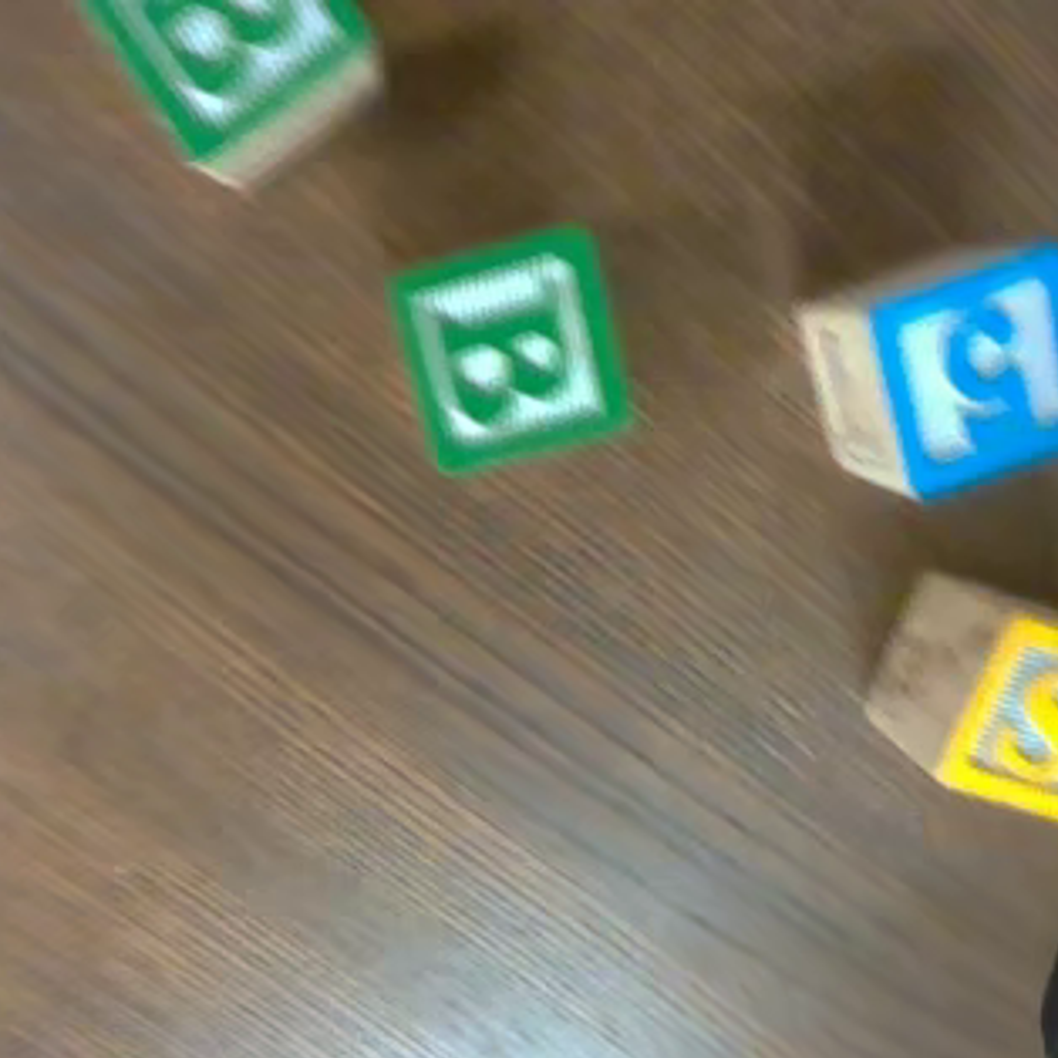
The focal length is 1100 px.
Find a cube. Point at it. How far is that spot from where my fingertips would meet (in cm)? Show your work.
Where the fingertips would meet: pixel (428, 996), depth ≈ 9.5 cm
Cube: pixel (1019, 705), depth ≈ 17.6 cm
Forward = object depth - fingertip depth = 17.6 - 9.5 = 8.1 cm
Right of the fingertips ≈ 9.5 cm
Down from the fingertips ≈ -1.8 cm
Distance = √(forward² + right² + down²) = √(8.1² + 9.5² + (-1.8)²) = 12.6 cm
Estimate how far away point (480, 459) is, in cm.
16.4
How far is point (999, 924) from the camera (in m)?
0.22
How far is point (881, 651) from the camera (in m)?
0.21
